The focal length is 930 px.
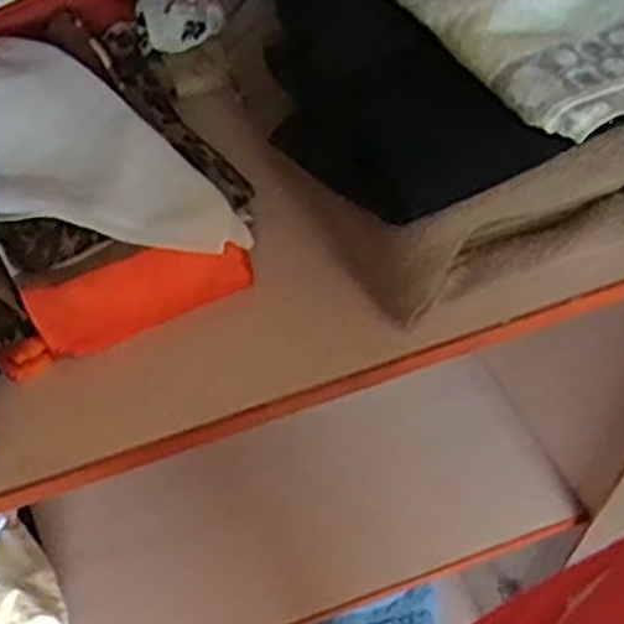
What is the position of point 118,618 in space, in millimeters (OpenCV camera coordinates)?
(-224, 357, 1048)

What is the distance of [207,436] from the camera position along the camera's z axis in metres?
0.622

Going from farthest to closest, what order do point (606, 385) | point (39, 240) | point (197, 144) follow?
1. point (606, 385)
2. point (197, 144)
3. point (39, 240)

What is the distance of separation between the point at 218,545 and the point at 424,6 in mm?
625

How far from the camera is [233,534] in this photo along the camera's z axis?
1048 mm

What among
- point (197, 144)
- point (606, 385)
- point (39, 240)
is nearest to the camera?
point (39, 240)

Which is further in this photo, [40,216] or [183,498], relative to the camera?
[183,498]

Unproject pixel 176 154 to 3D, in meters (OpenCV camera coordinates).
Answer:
(-0.103, -0.119, 0.703)

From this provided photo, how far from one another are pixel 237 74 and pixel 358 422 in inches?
16.76

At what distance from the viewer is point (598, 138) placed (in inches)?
25.94

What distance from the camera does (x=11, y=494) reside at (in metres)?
0.574

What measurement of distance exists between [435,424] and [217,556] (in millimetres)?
290

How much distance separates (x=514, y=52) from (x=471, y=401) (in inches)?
20.14

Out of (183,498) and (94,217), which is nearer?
(94,217)

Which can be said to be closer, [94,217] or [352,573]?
[94,217]

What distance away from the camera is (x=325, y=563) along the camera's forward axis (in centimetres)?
106.3

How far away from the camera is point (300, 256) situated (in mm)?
699

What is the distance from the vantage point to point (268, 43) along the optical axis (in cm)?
75.1

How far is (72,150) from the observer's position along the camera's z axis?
68.7cm

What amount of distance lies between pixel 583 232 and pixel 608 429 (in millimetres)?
439

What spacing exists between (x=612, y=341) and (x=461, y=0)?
0.428 m

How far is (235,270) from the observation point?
0.665 metres

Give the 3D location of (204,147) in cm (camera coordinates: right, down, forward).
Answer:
(-8.5, -12.9, 73.6)
